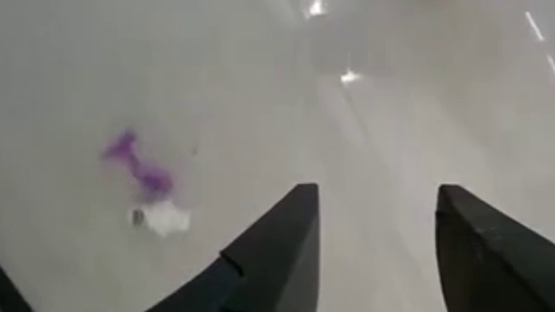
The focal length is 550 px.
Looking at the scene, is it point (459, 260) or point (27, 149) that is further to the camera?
point (27, 149)

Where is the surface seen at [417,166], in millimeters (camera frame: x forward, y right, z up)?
(292, 76, -5)

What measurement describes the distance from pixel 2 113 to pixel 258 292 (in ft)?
1.03

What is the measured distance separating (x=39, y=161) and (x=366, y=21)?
0.21m

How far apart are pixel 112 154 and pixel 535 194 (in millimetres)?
239

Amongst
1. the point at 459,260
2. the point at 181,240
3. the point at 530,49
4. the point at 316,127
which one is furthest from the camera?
the point at 181,240

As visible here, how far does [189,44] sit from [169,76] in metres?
0.02

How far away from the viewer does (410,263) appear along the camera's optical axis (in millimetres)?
309

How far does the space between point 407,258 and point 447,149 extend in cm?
6.8

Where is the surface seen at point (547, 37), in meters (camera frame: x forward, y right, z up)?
(0.259, 0.136, 0.059)

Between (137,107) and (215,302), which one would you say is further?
(137,107)

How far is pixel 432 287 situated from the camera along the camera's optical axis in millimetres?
311

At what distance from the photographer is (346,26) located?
0.28 m

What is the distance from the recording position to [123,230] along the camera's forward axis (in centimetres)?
34.2

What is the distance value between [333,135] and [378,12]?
70 mm

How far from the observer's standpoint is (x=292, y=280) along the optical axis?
0.07 m

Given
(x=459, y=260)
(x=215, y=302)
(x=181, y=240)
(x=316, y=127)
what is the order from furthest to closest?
1. (x=181, y=240)
2. (x=316, y=127)
3. (x=459, y=260)
4. (x=215, y=302)

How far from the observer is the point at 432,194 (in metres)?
0.29

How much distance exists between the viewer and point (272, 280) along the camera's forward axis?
0.07m

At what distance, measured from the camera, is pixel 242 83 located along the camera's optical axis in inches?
11.83

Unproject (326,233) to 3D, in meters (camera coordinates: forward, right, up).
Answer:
(0.315, 0.029, -0.044)

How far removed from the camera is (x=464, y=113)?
0.915 feet

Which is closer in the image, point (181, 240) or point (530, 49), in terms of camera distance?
point (530, 49)
